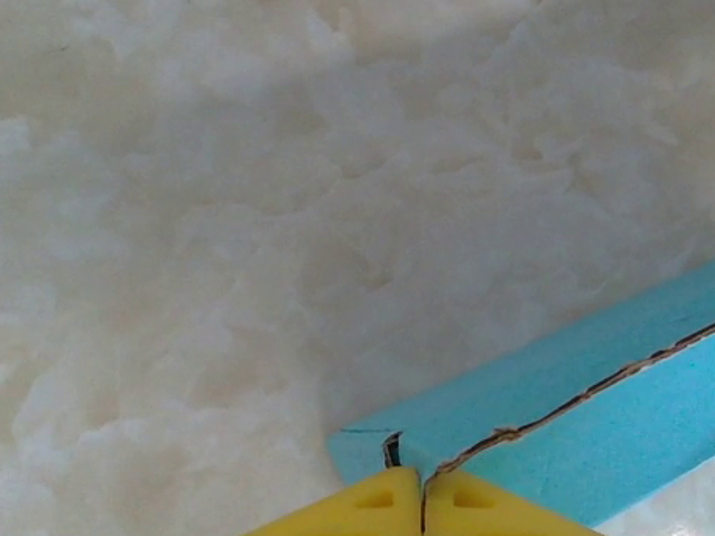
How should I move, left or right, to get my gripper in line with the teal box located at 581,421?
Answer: Right, no doubt.
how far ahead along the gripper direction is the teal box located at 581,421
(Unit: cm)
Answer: Close to 1.3cm.
